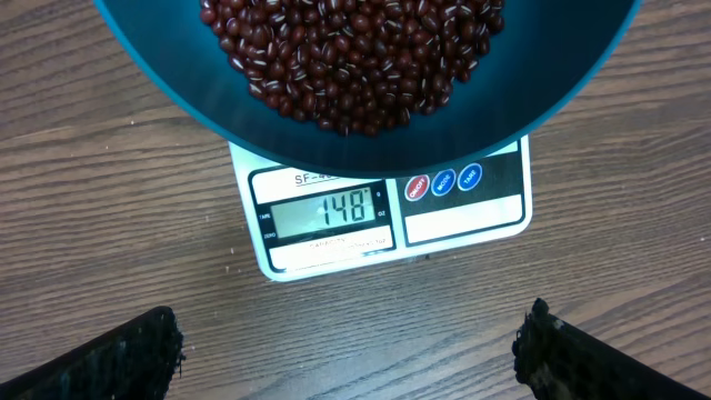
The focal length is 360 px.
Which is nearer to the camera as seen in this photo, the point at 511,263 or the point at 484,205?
the point at 484,205

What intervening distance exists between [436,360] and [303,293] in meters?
0.09

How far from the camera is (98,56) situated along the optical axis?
7.49 inches

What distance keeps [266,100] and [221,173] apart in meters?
0.07

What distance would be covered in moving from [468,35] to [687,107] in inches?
6.51

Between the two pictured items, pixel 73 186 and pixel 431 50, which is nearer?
pixel 431 50

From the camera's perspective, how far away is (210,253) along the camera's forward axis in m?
0.20

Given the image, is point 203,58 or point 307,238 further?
point 307,238

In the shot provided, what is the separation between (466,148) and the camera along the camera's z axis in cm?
11.2

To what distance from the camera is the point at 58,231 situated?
198 millimetres

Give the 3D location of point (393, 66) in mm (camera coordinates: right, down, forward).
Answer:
(15, -56, 149)

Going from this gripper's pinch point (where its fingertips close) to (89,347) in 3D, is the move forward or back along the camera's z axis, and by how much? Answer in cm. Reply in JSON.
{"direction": "back", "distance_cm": 2.5}

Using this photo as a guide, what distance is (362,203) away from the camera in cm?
18.9

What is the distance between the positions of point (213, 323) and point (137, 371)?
138 millimetres

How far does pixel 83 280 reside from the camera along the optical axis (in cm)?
20.1

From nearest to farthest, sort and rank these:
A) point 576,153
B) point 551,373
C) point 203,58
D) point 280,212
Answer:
point 551,373, point 203,58, point 280,212, point 576,153

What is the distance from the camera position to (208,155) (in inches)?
7.84

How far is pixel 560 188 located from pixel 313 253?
0.15 metres

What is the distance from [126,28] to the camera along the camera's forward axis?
0.10 m

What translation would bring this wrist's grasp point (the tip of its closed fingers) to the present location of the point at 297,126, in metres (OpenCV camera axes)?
(-0.023, -0.064, 0.053)

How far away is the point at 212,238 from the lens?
0.669 feet

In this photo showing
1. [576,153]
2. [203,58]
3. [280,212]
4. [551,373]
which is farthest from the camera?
[576,153]

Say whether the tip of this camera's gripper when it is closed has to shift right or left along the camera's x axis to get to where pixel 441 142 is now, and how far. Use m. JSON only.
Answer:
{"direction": "right", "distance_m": 0.031}

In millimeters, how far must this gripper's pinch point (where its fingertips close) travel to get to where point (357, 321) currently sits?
125

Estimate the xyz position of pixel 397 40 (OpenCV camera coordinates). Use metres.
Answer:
(0.017, -0.066, 0.147)

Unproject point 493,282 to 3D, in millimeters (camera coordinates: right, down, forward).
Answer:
(83, 49, 218)

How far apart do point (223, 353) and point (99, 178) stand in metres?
0.12
